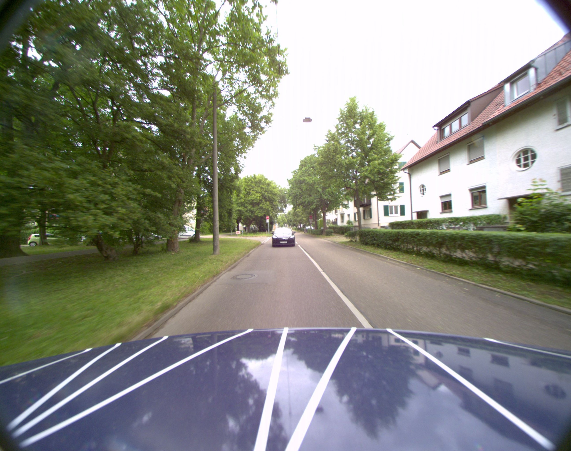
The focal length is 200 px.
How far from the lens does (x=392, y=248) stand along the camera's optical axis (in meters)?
9.97

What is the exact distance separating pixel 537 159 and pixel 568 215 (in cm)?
493

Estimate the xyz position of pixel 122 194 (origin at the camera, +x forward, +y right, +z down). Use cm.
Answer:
(586, -481, -98)

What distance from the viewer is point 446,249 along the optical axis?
6792 millimetres

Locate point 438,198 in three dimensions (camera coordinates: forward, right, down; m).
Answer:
(15.24, 11.58, -2.22)

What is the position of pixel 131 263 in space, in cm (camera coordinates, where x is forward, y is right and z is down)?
(995, -768, 175)

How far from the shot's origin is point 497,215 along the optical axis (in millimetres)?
11020

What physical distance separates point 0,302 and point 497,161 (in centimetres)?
2026

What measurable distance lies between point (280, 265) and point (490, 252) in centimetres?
657

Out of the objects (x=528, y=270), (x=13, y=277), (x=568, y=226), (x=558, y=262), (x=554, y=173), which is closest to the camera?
(x=558, y=262)

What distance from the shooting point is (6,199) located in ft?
14.5

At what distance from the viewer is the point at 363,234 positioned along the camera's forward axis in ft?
42.7

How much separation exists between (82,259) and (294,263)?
1172 centimetres

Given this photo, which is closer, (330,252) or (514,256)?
(514,256)

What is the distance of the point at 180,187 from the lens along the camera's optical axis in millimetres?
8044

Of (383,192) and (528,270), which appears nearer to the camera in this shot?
(528,270)

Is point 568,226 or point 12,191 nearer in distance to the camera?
point 12,191

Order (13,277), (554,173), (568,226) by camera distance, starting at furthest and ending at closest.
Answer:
(554,173), (13,277), (568,226)

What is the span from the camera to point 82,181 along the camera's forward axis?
5.45 m

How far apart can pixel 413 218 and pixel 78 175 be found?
2151cm

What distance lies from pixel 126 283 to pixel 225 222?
14710mm

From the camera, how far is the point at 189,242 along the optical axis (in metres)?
22.2

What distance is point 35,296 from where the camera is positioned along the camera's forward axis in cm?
511
